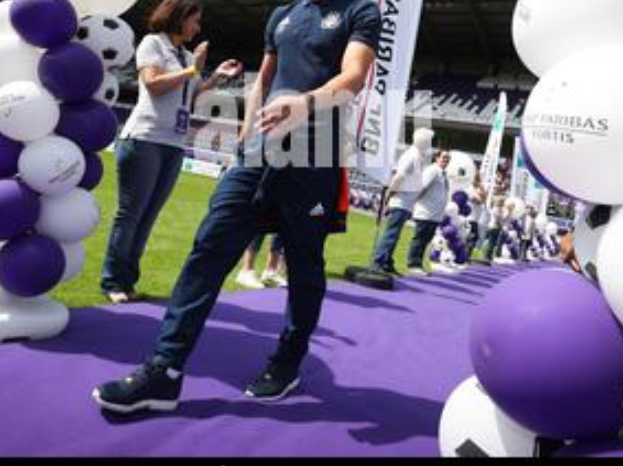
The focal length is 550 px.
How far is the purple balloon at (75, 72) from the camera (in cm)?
233.8
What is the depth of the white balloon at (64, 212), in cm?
240.0
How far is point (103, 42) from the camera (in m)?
2.572
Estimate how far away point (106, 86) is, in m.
2.668
